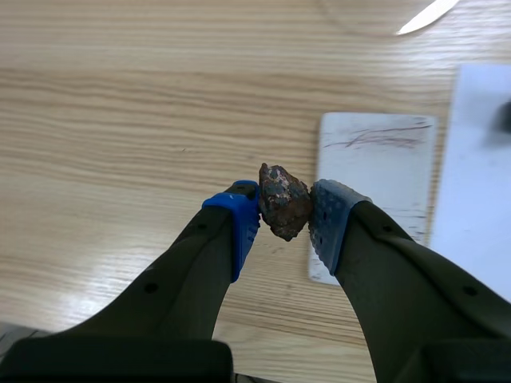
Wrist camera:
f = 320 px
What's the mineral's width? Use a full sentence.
The mineral has a width of 22 mm.
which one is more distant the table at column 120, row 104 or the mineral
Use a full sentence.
Comparing the mineral and the table, the more distant object is the table.
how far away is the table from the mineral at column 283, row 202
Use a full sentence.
The mineral and the table sit about 153 mm from each other.
